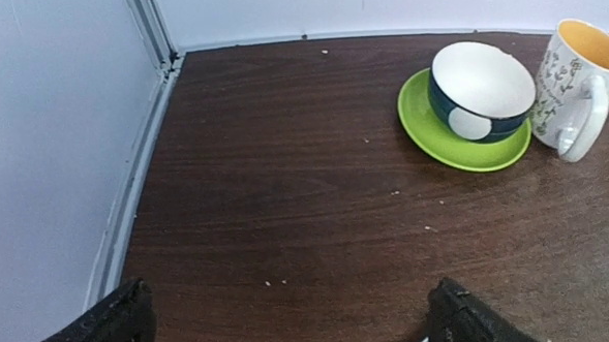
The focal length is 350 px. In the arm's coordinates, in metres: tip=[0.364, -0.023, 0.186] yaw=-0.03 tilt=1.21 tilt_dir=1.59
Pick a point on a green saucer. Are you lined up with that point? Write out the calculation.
Green saucer: at (456, 152)
Going straight down, the gripper lands: below the image
Error right in the image ≈ 0.145 m
Error up in the image ≈ 0.174 m
Image right, in the arm's axes = (cos(yaw), sin(yaw)) = (cos(-0.03), sin(-0.03)) = (1.000, -0.030)
Image up, in the arm's axes = (-sin(yaw), cos(yaw)) = (0.030, 1.000)
Move = error right × image right + error up × image up = 0.145 × (1.000, -0.030) + 0.174 × (0.030, 1.000) = (0.150, 0.170) m
Goal = tip + move = (0.364, -0.023) + (0.150, 0.170) = (0.514, 0.147) m
Length of the move = √(0.150² + 0.170²) = 0.227 m
Lined up (within 0.02 m)? 0.227 ≥ 0.02, so no
